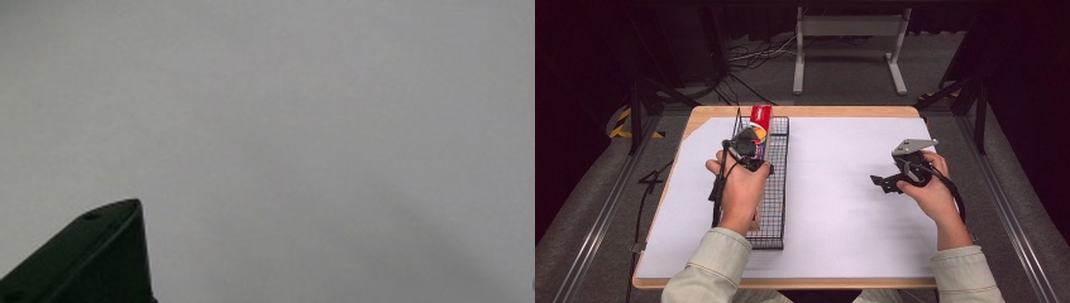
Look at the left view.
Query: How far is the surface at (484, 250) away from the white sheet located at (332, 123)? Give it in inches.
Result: 3.6 inches
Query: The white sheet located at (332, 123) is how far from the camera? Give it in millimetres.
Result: 223 millimetres
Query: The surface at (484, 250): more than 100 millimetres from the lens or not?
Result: Yes
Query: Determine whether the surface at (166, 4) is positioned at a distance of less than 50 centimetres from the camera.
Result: Yes
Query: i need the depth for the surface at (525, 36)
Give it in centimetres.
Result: 26.3 centimetres
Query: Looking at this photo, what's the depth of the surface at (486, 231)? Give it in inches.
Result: 7.6 inches
